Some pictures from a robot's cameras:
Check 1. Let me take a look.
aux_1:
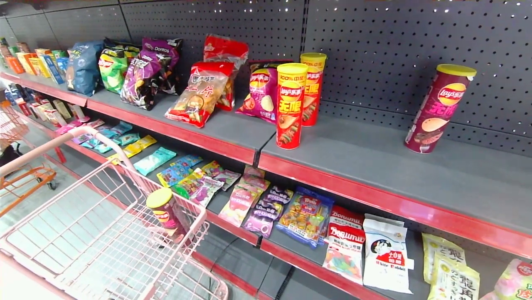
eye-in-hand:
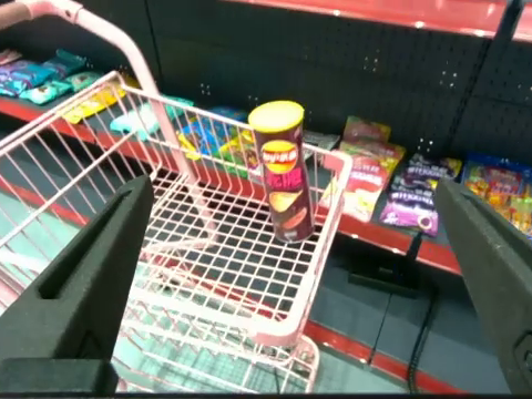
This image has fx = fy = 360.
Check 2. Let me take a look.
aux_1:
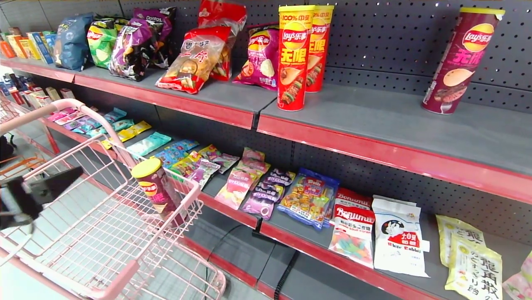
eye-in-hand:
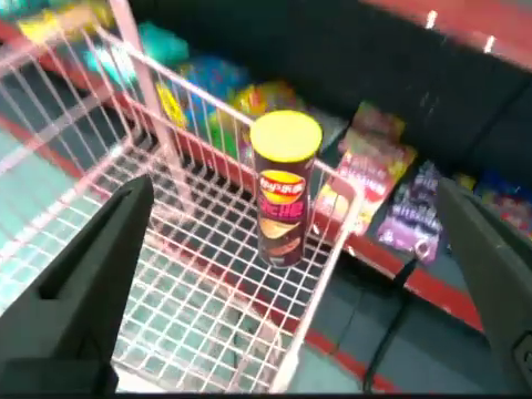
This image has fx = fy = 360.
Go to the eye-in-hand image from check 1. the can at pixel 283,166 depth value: 463 mm
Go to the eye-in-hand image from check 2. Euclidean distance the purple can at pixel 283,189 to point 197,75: 584 mm
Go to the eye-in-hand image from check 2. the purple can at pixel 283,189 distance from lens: 369 mm
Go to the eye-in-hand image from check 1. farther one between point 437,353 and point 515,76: Point 437,353
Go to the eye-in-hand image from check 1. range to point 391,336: 935 mm
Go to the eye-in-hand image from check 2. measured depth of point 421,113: 746 mm
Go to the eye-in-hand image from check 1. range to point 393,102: 838 mm
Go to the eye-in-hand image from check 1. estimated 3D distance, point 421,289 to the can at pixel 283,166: 756 mm
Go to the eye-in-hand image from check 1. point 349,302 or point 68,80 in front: Point 349,302
